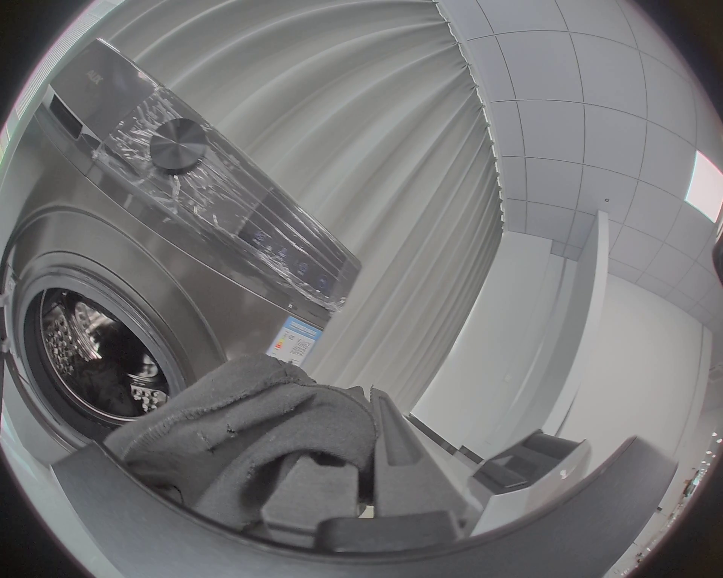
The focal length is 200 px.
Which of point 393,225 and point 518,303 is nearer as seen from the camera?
point 393,225

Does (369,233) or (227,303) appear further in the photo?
(369,233)

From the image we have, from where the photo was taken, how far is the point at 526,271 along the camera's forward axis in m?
2.12

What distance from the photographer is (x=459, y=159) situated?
1.12m

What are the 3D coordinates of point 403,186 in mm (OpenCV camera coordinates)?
(209, -496, 876)

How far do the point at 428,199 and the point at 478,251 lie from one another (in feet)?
3.80

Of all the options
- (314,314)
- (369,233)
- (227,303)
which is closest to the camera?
(227,303)

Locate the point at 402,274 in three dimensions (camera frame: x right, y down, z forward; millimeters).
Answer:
(233, -78, 1089)

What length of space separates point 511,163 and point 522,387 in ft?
8.19

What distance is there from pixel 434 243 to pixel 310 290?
1130 millimetres

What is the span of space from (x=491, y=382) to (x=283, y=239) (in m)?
2.59

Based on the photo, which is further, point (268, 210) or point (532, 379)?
point (532, 379)

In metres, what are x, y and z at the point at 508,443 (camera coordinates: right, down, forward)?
(1.673, 1.764, 1.507)

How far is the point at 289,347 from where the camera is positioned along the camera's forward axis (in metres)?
0.28

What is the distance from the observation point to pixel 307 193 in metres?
0.66

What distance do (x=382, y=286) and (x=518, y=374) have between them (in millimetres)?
2139

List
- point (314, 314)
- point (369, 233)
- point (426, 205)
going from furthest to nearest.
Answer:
point (426, 205)
point (369, 233)
point (314, 314)

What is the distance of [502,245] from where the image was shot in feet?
7.90

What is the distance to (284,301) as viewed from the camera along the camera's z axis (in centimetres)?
25.0

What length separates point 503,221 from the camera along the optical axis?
2332mm

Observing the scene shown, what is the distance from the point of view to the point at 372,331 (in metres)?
1.08

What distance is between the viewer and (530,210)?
73.93 inches

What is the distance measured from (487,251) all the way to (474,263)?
0.46 metres
